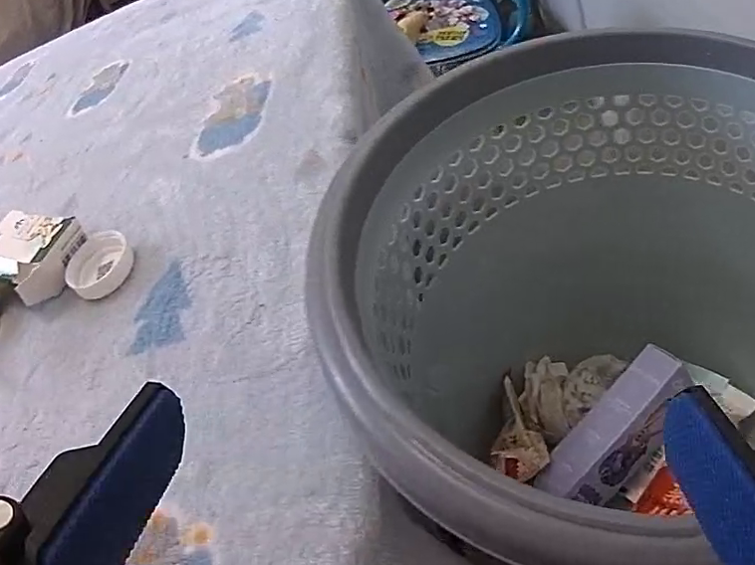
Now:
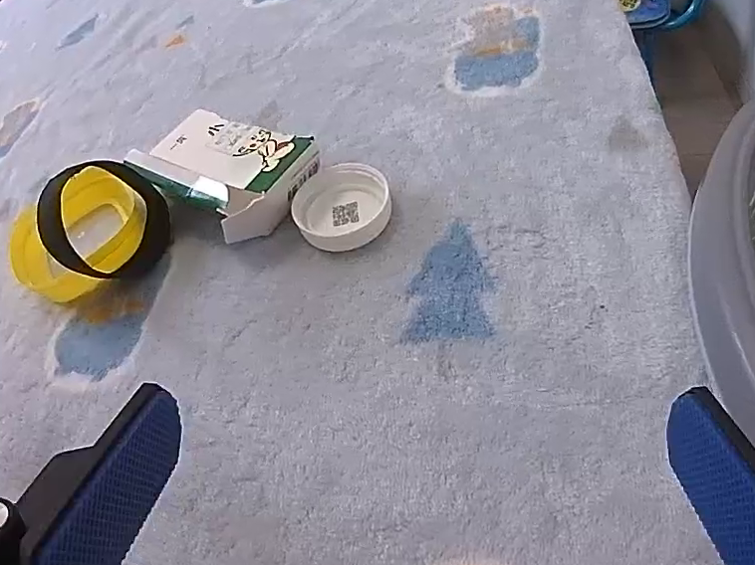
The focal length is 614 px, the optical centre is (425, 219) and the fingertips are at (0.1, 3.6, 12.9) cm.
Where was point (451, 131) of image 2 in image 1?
[184, 192]
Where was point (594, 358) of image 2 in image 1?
[249, 345]
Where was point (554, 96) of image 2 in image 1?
[264, 145]
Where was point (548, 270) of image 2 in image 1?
[229, 284]
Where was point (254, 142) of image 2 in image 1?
[41, 228]
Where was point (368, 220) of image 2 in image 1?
[110, 270]
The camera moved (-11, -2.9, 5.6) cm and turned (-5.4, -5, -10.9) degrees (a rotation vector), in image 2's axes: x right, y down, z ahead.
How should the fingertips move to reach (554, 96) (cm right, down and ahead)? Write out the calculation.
Same point in image 1: (264, 145)
Lens distortion: small
Corrected for the turn = (264, 145) rotated by (5.4, 5, 10.9) degrees = (340, 63)
Disparity in x = 340 - 554 = -214 px
Pixels from centre = 340 - 425 = -85 px
Depth = (focal length × move right - pixels from centre × move ahead) / disparity = (614 × (-11) - (-85) × 5.6) / (-214) = (-6754 - (-476)) / (-214) = -6278 / (-214) = 29.3 cm
Right of the camera ≈ 6.3 cm
Down from the camera ≈ -6.0 cm
Offset = (right, down, depth) - fingertips = (6.3, -6.0, 29.3) - (0.1, 3.6, 12.9) = (6.2, -9.6, 16.4) cm
Between the fingers? no
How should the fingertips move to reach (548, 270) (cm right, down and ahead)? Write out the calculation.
Same point in image 1: (229, 284)
Lens distortion: small
Corrected for the turn = (229, 284) rotated by (5.4, 5, 10.9) degrees = (284, 193)
Disparity in x = 284 - 548 = -264 px
Pixels from centre = 284 - 425 = -141 px
Depth = (focal length × move right - pixels from centre × move ahead) / disparity = (614 × (-11) - (-141) × 5.6) / (-264) = (-6754 - (-789.6)) / (-264) = -5964.4 / (-264) = 22.6 cm
Right of the camera = (x - centre x) × depth / focal length = (548 - 425) × 22.6 / 614 = 4.5 cm
Down from the camera = (y - centre y) × depth / focal length = (270 - 219) × 22.6 / 614 = 1.9 cm
Offset = (right, down, depth) - fingertips = (4.5, 1.9, 22.6) - (0.1, 3.6, 12.9) = (4.4, -1.7, 9.7) cm
Between the fingers? no
